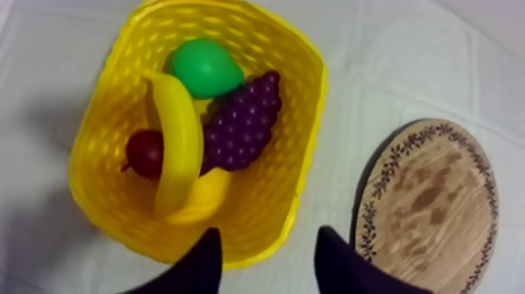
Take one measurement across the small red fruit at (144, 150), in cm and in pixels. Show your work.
Actual span ≈ 4.6 cm
Edge pixels: (140, 175), (148, 129)
Span in pixels = √((148 − 140)² + (175 − 129)²) = 47 px
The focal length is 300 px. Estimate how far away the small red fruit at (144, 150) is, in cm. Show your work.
Distance = focal length × actual span / span in pixels = 300 × 4.6 / 47 = 29.4 cm
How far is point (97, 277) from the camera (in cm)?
29.3
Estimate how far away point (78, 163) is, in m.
0.21
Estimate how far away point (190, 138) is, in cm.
26.2
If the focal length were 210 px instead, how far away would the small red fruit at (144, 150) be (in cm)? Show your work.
Distance = focal length × actual span / span in pixels = 210 × 4.6 / 47 = 20.6 cm
